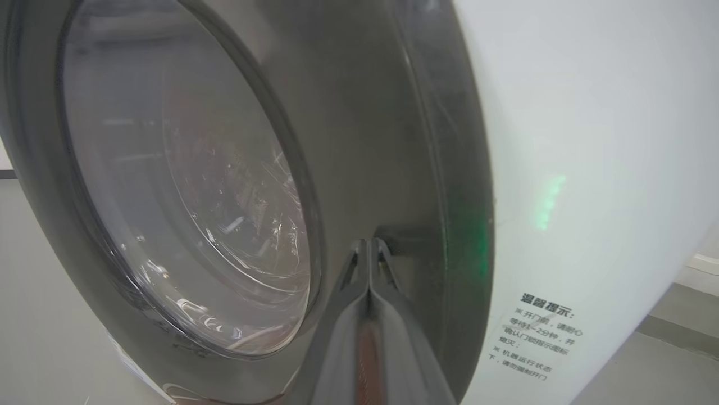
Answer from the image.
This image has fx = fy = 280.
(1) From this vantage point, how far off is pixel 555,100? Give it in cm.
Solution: ~11.5 centimeters
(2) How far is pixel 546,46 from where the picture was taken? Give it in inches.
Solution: ~4.4 inches
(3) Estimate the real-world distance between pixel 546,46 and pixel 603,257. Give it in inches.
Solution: ~3.6 inches
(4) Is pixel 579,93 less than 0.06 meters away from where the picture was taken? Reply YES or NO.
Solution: NO
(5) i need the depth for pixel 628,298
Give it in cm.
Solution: ~11.5 centimeters
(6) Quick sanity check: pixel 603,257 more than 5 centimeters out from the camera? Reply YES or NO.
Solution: YES
